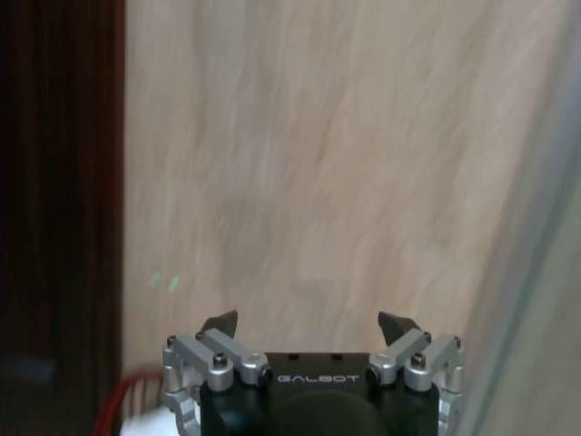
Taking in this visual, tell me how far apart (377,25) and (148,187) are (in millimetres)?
281

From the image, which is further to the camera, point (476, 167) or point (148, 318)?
point (148, 318)

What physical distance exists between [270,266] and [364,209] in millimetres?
123

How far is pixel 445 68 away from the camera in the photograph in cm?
29.8

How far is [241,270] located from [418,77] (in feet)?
0.835

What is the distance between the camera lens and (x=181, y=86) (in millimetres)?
314

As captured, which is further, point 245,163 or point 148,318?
point 148,318

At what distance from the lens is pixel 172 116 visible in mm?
321

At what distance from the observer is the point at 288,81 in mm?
310

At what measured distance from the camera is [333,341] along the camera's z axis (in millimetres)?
381

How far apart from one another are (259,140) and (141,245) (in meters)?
0.176

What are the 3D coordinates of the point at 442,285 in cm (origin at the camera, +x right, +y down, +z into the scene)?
(18.1, 5.7, 35.4)

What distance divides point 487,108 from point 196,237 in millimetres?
337

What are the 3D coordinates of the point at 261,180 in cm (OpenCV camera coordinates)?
(-3.5, -3.6, 33.6)

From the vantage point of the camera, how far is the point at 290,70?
1.007ft

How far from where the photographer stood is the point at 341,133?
12.57 inches

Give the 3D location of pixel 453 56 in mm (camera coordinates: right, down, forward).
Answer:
(162, -125, 295)

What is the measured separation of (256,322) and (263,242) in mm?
84

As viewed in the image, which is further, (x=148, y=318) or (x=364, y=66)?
(x=148, y=318)

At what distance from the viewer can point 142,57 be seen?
1.012 ft

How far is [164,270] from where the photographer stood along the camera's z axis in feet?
1.197
